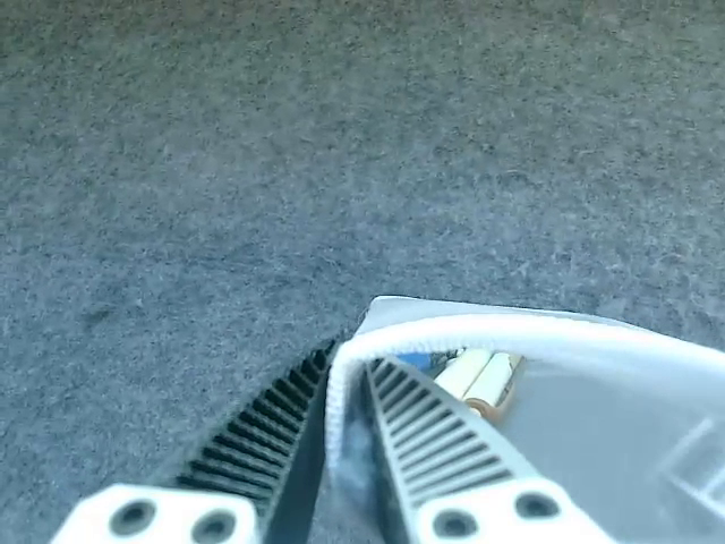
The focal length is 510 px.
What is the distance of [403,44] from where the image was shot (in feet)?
1.147

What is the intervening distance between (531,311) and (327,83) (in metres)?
0.196

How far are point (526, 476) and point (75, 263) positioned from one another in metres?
0.296

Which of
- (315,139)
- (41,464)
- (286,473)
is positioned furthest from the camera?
(315,139)

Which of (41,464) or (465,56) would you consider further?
(465,56)

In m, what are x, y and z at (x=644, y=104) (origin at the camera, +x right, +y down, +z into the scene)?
(0.181, -0.104, 0.327)

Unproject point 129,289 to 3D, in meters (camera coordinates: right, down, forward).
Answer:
(-0.132, 0.012, 0.296)

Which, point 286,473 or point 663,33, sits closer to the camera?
point 286,473

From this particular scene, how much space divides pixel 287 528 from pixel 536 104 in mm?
313

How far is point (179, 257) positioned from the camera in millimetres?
302

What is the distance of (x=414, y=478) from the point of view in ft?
0.274

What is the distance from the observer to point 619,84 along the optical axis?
0.333 meters

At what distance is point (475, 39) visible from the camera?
34.9 centimetres

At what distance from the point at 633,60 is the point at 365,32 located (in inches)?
7.05

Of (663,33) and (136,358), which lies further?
(663,33)

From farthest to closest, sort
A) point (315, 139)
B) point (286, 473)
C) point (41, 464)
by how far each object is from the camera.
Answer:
point (315, 139) → point (41, 464) → point (286, 473)

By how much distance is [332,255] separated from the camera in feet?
0.990

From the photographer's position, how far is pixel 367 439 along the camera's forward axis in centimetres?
10.7

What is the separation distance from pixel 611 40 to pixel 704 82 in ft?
0.212

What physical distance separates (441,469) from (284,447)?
2.8 centimetres

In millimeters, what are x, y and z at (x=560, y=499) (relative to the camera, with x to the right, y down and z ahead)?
(28, 33, 73)

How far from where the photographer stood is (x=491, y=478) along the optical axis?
0.081 m

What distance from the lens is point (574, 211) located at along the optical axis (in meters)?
0.306
